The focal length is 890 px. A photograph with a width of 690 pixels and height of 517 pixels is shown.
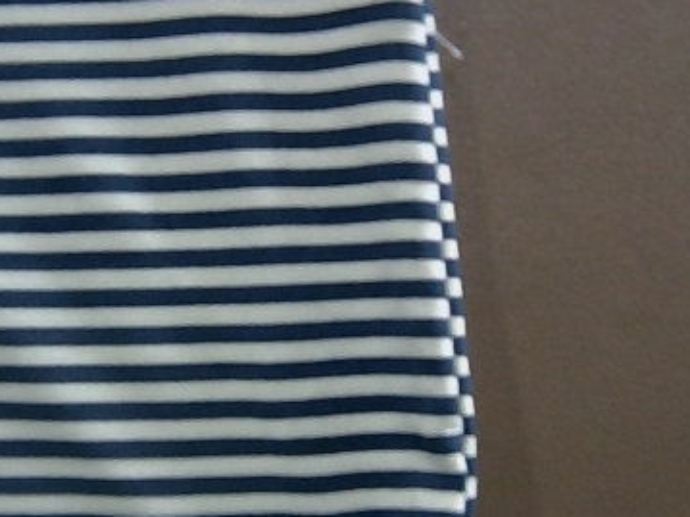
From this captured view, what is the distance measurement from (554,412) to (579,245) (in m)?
0.03

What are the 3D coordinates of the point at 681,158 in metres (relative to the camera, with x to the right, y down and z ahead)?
(0.056, -0.017, 0.151)

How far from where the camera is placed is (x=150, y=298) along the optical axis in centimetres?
14.8

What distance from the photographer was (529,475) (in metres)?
0.15

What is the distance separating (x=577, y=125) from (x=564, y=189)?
0.036 feet

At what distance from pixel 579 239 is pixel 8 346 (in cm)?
9.7

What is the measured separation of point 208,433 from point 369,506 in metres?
0.03

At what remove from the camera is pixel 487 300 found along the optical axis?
0.15 m

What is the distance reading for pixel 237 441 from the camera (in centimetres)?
14.4

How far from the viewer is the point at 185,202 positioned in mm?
150

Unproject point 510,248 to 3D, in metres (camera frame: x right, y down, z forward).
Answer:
(0.028, -0.002, 0.149)

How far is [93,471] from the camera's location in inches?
5.69

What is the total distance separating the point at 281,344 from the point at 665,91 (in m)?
0.08

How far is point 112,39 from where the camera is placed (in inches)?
6.02

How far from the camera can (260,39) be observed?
152mm

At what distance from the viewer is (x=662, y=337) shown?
0.489 ft

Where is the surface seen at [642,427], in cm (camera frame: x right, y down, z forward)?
(5.0, 2.8, 14.8)

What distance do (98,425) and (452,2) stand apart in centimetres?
9.2
